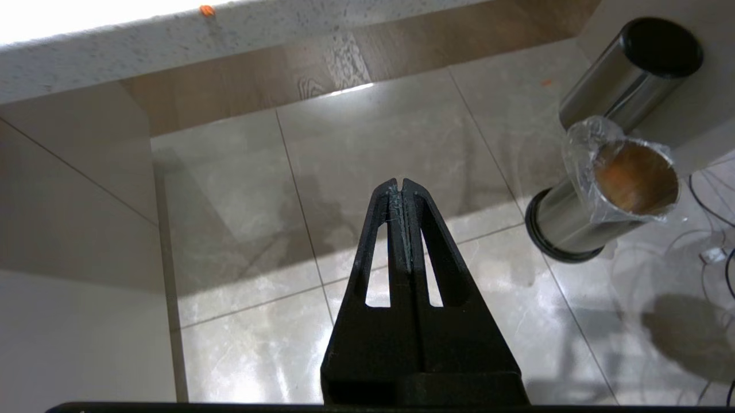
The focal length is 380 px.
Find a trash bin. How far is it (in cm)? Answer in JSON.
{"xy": [608, 208], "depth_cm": 74.2}
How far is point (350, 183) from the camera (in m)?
1.098
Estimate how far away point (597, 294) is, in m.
0.986
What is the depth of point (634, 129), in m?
1.112
